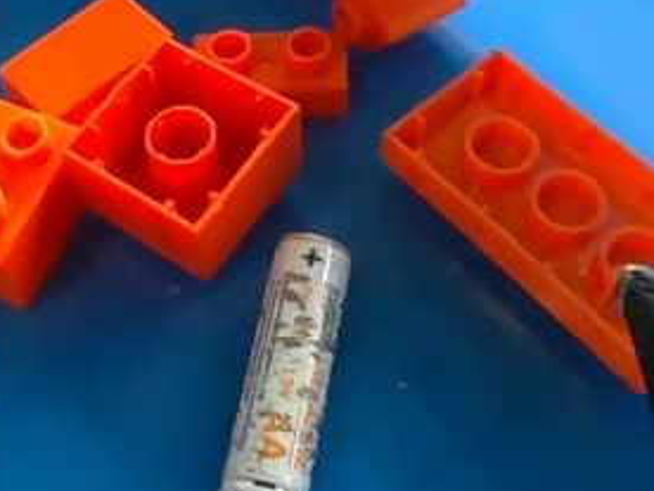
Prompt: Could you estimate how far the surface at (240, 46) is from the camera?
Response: about 17.9 centimetres

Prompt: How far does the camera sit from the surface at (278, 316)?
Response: about 15.1 centimetres

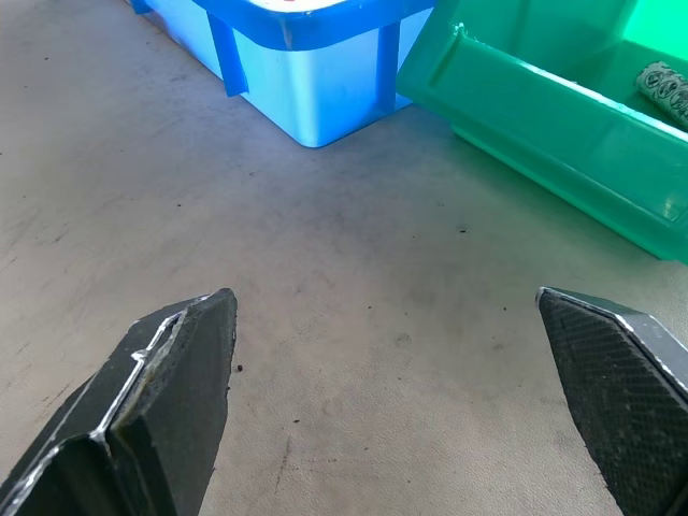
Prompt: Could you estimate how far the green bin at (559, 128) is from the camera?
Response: about 15.2 centimetres

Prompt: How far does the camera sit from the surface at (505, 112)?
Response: about 16.2 centimetres

